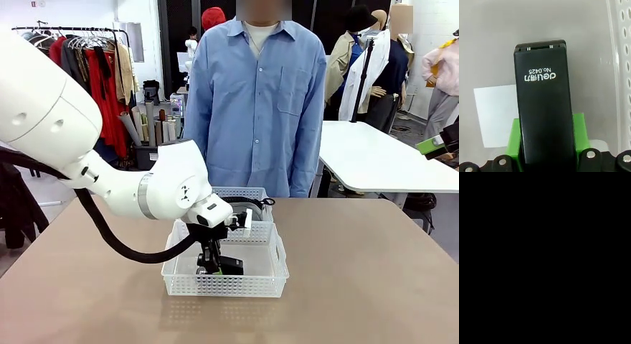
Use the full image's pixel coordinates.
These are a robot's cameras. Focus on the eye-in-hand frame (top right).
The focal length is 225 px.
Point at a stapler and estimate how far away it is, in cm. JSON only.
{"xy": [544, 114], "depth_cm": 11.2}
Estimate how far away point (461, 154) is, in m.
0.175
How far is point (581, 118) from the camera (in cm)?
13.6
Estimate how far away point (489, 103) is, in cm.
16.8
